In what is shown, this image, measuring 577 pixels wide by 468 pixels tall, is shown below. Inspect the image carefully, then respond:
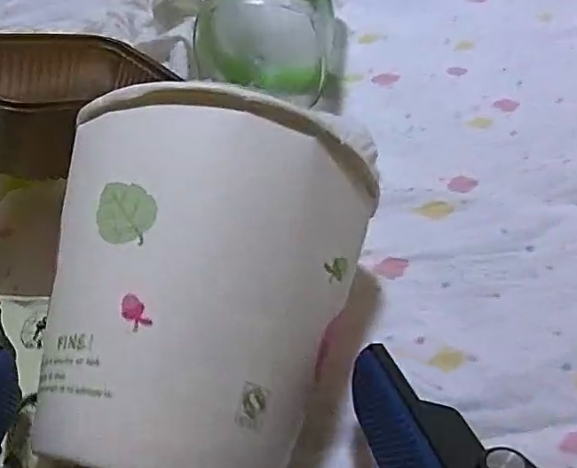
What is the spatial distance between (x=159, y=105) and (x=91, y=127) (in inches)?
0.73

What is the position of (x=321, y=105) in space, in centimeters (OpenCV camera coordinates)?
(1.4, -4.9, 20.4)

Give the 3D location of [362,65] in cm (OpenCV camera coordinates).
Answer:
(3.2, -6.8, 21.4)

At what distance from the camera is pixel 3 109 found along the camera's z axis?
0.133 m

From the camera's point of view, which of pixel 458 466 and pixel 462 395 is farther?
pixel 462 395

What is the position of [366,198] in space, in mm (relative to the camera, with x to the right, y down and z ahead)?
(19, -9, 134)

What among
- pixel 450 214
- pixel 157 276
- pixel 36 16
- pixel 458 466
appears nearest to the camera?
pixel 458 466

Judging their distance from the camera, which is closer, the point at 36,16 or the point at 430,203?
the point at 430,203

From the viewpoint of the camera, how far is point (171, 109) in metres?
0.119

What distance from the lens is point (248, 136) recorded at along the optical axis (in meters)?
0.116

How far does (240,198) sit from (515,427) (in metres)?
0.090

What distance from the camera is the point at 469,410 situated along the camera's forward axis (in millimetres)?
130

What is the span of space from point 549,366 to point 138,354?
106 mm

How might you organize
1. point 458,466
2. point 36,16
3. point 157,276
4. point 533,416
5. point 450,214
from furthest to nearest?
point 36,16
point 450,214
point 533,416
point 157,276
point 458,466

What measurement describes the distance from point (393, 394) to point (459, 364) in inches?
1.81

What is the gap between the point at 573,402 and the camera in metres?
0.125

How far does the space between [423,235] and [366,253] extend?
0.019m

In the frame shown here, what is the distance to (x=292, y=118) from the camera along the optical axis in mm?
121

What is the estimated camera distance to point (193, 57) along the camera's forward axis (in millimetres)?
189

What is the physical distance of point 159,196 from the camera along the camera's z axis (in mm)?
108

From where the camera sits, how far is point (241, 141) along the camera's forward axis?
0.378 ft

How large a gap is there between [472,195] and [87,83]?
0.409ft

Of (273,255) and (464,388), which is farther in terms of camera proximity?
(464,388)
